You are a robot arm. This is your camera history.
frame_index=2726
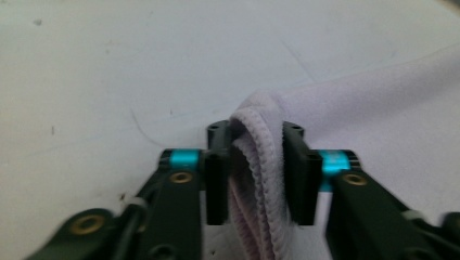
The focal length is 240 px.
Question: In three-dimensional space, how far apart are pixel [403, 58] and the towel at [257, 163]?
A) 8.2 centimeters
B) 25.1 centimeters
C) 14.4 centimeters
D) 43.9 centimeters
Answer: B)

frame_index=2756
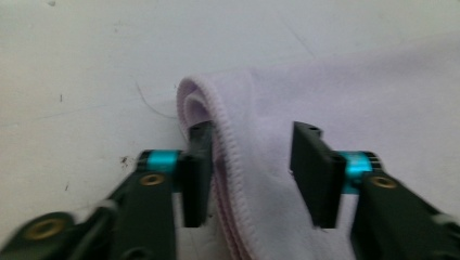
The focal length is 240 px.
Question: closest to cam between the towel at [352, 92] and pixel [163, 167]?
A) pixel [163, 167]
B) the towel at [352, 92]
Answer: A)

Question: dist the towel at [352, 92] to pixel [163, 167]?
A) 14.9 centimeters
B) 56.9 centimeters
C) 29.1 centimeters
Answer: A)

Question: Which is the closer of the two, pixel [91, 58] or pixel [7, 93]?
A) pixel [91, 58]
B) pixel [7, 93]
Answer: B)

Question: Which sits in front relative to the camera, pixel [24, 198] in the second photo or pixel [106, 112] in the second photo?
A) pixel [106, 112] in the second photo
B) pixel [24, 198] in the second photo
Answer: B)

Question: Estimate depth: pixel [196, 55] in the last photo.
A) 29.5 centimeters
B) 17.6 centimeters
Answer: B)

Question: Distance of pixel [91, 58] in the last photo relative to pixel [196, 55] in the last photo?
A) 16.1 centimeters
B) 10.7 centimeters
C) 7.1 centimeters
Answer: C)

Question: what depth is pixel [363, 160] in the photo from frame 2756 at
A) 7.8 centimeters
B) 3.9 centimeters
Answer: A)

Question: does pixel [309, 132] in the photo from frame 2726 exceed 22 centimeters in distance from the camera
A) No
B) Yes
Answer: A)

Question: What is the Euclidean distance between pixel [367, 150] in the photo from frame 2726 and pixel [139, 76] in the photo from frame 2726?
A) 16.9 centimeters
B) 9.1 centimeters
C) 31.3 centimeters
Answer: A)

